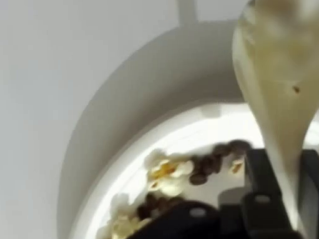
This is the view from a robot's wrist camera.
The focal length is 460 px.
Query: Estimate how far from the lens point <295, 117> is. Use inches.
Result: Around 6.0 in
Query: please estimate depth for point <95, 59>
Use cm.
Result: Around 30.0 cm
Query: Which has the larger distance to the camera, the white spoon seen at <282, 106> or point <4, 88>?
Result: Point <4, 88>
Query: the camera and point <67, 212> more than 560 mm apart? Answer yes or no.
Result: No
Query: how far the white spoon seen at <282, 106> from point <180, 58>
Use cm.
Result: Around 13.1 cm
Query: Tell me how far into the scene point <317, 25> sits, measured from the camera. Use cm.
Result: Around 15.0 cm
